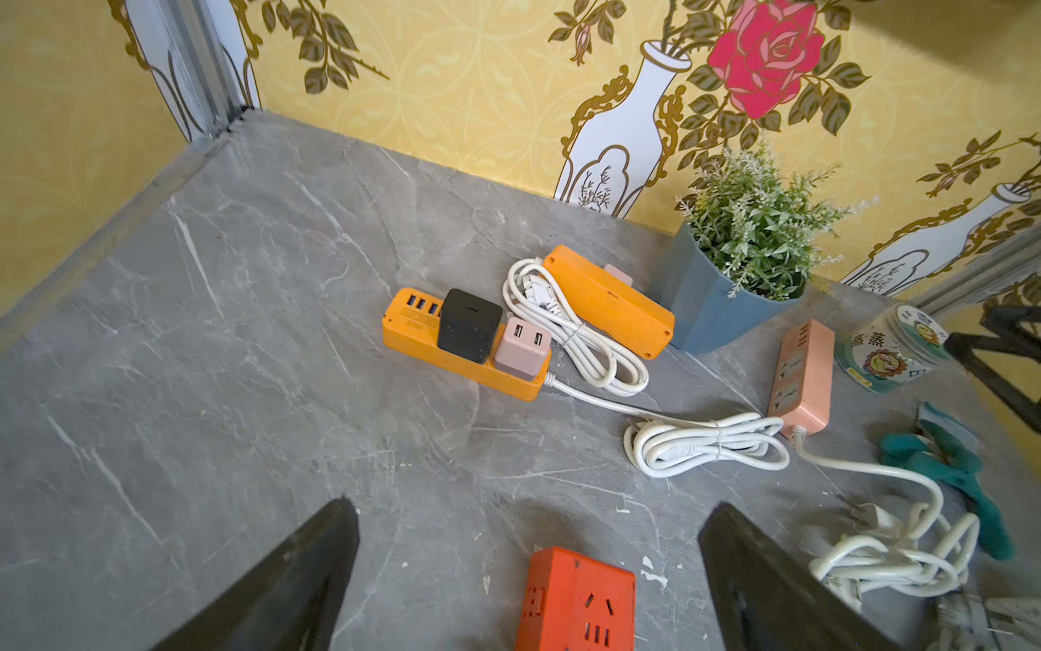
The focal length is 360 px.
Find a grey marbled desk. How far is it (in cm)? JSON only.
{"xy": [196, 367], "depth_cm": 29.4}
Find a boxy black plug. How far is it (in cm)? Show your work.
Location: (470, 324)
Endpoints: (456, 355), (478, 297)
Size in the image = sqrt((478 - 456)^2 + (355 - 297)^2) = 62 px
Real size: about 5.4 cm
Distance from the camera = focal length * real size / size in the image = 360 * 5.4 / 62 = 31.4 cm
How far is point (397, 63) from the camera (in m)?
0.451
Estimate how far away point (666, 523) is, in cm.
32.5
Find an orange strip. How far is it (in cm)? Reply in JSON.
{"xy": [407, 332], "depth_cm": 32.8}
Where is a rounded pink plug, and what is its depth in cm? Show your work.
Location: (521, 351)
Endpoints: (513, 374), (533, 325)
Size in the image = sqrt((533 - 513)^2 + (374 - 325)^2) = 53 px
Real size: about 4.5 cm
Distance from the camera = focal length * real size / size in the image = 360 * 4.5 / 53 = 30.6 cm
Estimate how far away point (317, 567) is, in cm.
8.0
